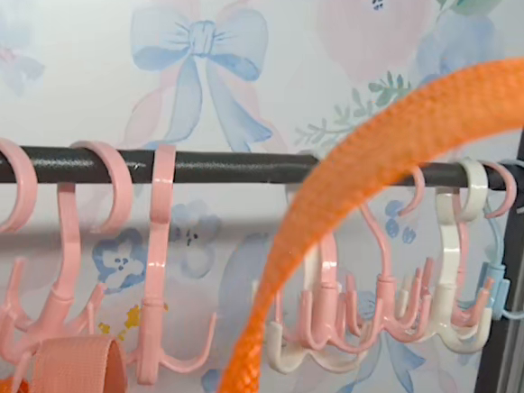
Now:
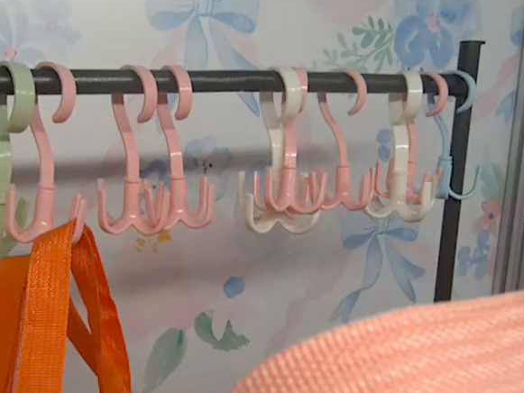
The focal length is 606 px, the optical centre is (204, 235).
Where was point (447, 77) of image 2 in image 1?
[512, 170]
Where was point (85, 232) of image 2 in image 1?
[31, 390]
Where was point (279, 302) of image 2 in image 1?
out of view
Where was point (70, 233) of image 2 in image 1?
out of view
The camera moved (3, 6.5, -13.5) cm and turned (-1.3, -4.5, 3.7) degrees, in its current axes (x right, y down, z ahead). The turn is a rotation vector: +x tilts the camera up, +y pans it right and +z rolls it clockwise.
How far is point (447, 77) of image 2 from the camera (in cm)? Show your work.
Match in image 1: (512, 170)
Lens distortion: small, but non-square pixels can throw off triangulation
Depth by eye: about 55.5 cm
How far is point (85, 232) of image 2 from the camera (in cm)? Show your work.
Match in image 1: (31, 390)
Lens distortion: small, but non-square pixels can throw off triangulation
Depth by eye: about 41.4 cm
